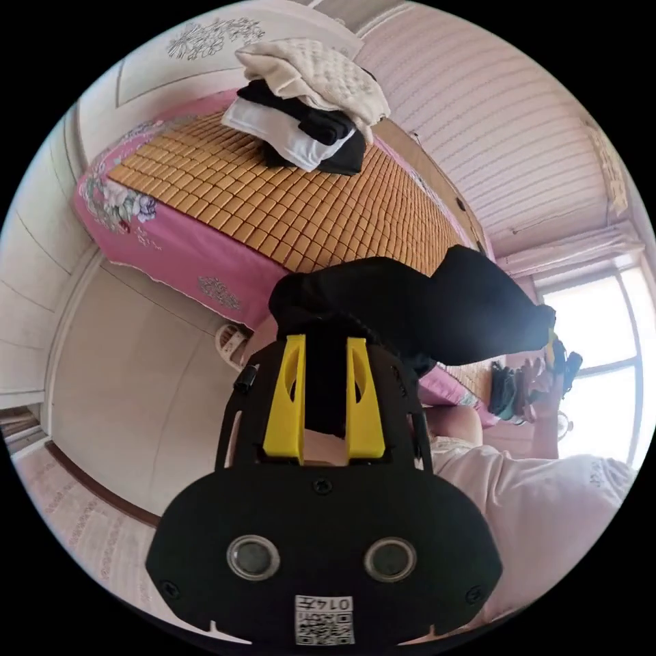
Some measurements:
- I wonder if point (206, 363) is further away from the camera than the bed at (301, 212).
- Yep
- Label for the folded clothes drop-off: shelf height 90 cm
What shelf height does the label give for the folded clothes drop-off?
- 90 cm
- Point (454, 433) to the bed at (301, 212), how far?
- Best guess: 76.7 cm.
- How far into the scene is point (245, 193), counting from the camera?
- 27.7 cm or so.
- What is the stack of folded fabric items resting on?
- The tiled mat on the bed
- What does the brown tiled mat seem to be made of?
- Bamboo or wood pieces
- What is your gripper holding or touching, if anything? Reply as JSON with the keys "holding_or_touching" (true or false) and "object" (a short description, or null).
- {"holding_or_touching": true, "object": "black cloth"}
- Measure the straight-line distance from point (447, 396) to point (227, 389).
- ~81.2 cm
